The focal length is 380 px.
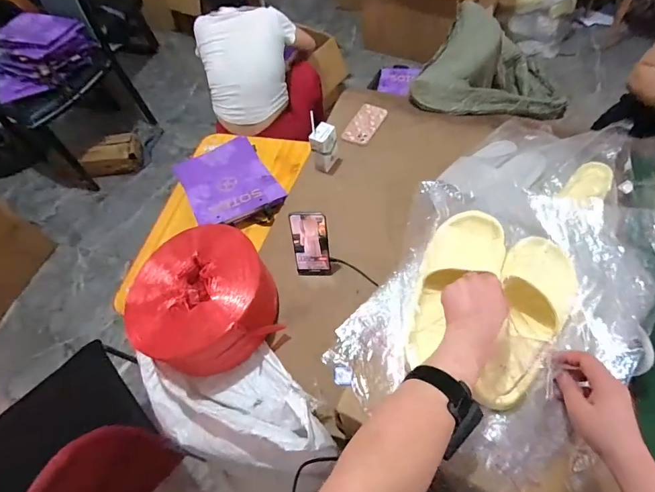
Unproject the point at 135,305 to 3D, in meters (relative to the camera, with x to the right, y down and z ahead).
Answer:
(-0.362, 0.116, 0.765)

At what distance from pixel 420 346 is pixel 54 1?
2323 mm

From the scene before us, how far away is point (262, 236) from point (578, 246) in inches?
27.56

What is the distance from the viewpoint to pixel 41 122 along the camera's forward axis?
6.137 feet

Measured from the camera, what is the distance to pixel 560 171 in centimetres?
89.9

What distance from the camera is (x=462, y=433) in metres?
0.401

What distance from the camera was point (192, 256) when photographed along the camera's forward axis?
0.816 metres

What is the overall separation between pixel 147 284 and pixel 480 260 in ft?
2.063

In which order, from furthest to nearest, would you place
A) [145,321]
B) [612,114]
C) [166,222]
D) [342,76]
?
[342,76] > [612,114] > [166,222] > [145,321]

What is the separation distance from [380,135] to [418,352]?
0.781 metres

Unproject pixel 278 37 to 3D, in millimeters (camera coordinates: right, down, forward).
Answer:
(-192, -858, 1640)

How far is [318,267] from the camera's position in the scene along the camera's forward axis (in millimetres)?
866

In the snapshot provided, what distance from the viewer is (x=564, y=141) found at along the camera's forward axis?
0.948 metres

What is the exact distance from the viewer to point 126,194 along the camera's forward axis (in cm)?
210.7

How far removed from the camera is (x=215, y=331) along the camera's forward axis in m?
0.725

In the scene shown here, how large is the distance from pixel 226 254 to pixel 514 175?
671mm

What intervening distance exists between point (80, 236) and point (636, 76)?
2320 millimetres

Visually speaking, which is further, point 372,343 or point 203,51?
point 203,51

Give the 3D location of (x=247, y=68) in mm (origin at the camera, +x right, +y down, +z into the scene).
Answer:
(-315, -715, 1613)

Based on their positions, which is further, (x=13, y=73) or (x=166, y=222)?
(x=13, y=73)

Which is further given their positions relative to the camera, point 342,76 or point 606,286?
point 342,76

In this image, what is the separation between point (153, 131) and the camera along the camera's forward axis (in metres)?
2.322

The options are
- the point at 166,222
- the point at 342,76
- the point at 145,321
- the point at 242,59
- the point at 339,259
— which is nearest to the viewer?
the point at 145,321
